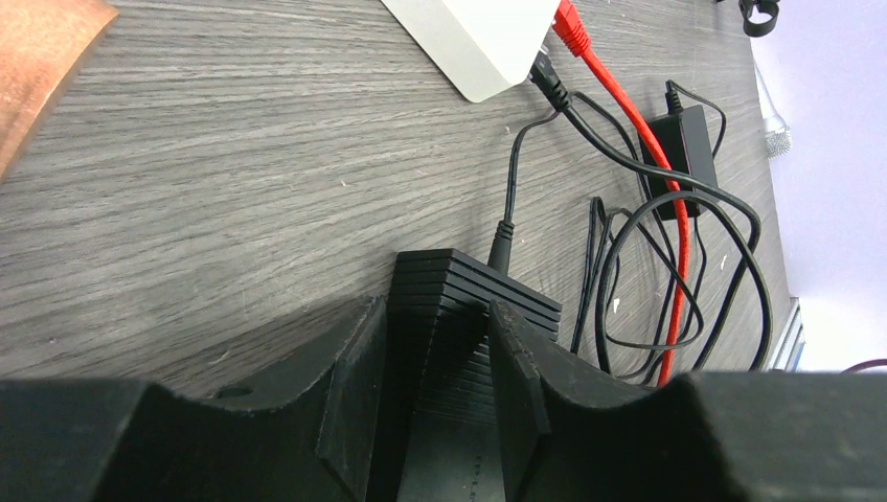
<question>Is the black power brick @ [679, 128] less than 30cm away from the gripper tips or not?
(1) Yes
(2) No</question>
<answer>1</answer>
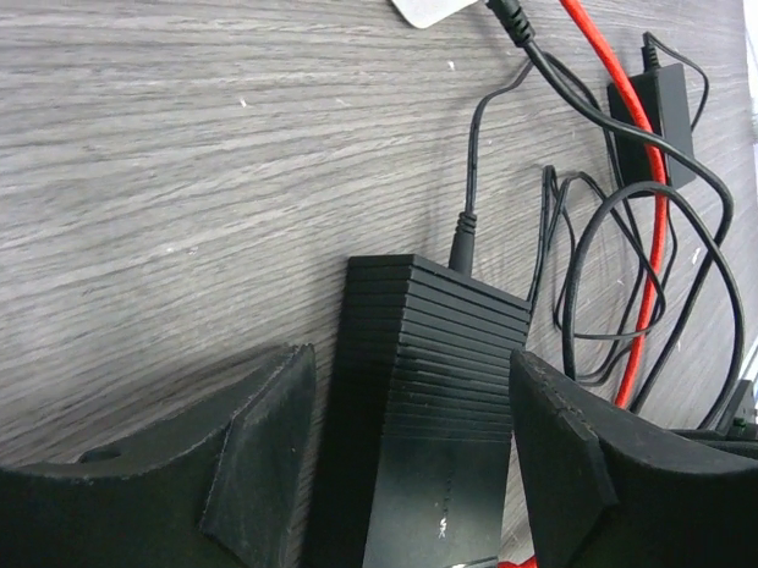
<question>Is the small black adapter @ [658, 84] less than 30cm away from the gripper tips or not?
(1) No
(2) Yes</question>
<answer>2</answer>
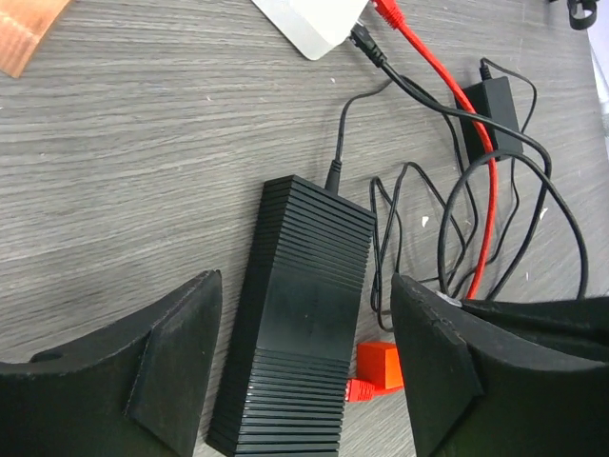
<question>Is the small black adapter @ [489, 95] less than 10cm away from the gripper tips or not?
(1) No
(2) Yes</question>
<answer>1</answer>
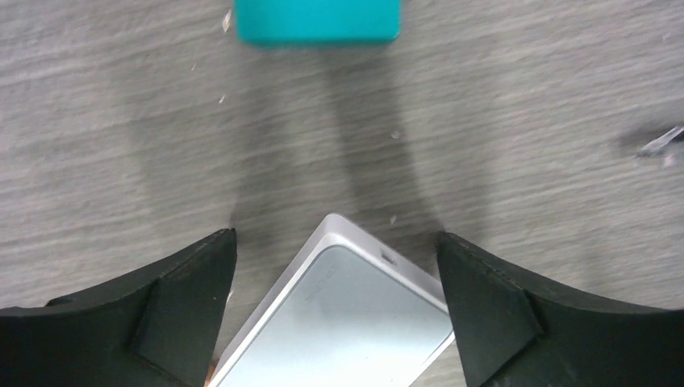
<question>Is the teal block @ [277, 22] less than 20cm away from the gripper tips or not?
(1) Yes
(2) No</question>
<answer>1</answer>
